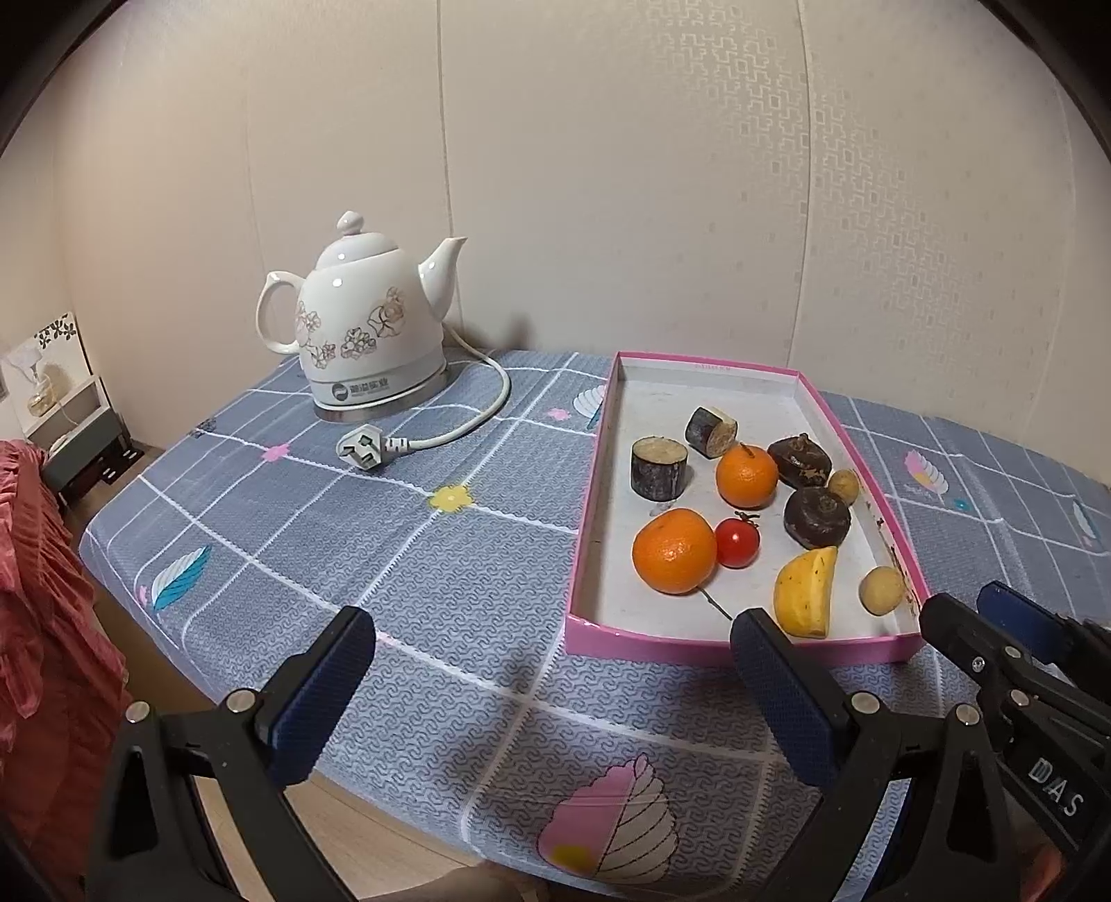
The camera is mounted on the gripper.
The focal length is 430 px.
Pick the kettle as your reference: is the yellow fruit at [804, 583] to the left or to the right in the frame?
right
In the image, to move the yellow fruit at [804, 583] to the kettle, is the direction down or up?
up
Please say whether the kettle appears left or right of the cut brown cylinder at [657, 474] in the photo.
left
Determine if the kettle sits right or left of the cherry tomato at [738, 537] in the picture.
left
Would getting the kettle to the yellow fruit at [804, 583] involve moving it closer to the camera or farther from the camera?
closer
